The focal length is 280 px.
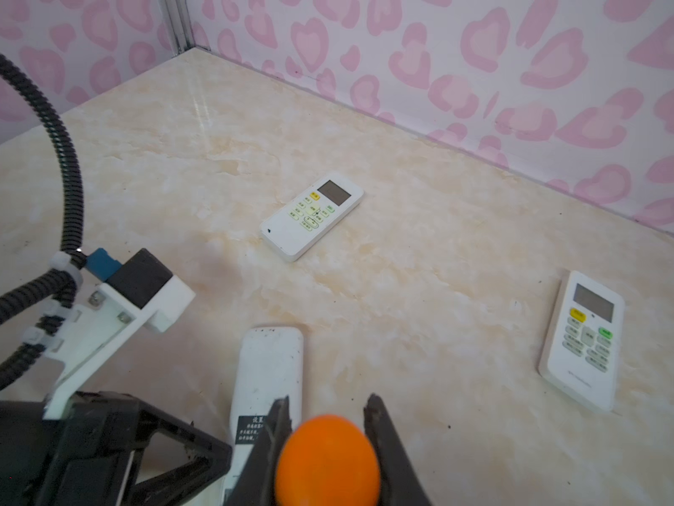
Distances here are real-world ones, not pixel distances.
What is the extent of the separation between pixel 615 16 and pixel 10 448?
57.8cm

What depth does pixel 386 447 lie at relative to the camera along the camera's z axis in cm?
7.0

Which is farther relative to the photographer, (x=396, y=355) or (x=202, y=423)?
(x=396, y=355)

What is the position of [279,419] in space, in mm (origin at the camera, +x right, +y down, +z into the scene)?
(-18, 48, 86)

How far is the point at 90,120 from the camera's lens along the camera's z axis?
391 millimetres

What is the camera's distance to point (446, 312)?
11.65 inches

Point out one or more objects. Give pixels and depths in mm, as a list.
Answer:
- screwdriver [326, 460]: 64 mm

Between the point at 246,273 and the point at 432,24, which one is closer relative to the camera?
the point at 246,273

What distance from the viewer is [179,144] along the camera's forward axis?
38.6 cm

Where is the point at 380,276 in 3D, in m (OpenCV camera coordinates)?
(0.046, 0.024, 0.309)

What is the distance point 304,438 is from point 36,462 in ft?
0.440

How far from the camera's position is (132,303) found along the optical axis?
0.535 feet

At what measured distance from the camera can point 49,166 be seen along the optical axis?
336 mm

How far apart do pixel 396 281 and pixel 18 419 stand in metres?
0.283

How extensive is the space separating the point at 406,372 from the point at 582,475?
0.487 ft

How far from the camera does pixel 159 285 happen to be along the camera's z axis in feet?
0.574

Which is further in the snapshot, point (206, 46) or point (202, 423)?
point (206, 46)

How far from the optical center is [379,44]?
43.8 cm
